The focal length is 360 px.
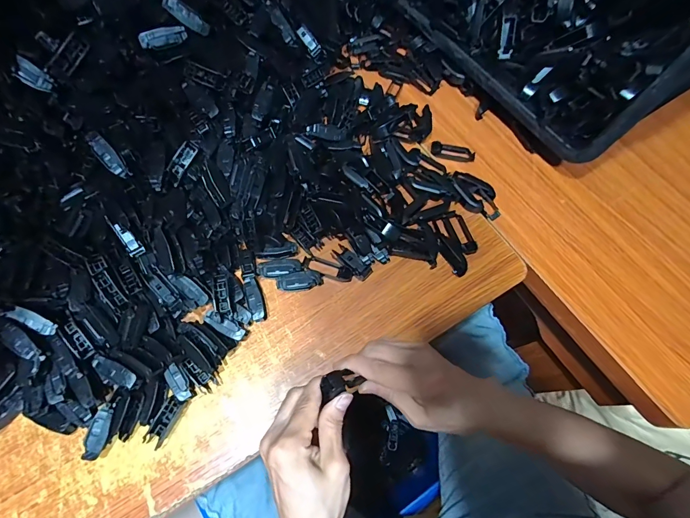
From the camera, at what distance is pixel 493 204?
44.2 centimetres

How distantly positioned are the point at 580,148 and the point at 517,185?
0.231ft

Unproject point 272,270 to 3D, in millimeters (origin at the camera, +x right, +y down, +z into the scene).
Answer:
(-81, 14, 386)

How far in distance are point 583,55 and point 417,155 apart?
0.19 meters

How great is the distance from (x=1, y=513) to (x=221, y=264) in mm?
300

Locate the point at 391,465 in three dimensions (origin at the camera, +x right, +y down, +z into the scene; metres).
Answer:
(0.092, 0.412, 0.699)

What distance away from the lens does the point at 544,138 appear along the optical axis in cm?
45.1

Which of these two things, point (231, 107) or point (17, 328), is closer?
point (17, 328)

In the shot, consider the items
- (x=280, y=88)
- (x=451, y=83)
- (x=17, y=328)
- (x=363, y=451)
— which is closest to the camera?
(x=17, y=328)

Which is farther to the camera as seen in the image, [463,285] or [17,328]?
[463,285]

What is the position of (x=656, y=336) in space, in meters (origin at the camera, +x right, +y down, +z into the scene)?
(0.327, 0.083, 0.396)

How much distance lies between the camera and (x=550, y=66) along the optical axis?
433 mm

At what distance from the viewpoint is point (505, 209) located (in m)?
0.45

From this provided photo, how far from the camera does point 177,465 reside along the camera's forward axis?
12.51 inches

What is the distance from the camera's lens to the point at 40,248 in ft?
1.05

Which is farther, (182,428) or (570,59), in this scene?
(570,59)

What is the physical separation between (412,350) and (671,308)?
1.058ft

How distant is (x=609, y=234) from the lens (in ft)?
1.46

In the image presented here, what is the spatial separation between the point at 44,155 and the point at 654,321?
634 millimetres

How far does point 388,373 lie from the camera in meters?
0.28

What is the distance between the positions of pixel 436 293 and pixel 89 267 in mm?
361

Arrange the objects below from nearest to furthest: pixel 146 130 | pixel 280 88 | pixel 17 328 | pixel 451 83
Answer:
pixel 17 328 → pixel 146 130 → pixel 280 88 → pixel 451 83

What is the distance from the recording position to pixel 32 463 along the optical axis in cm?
31.1
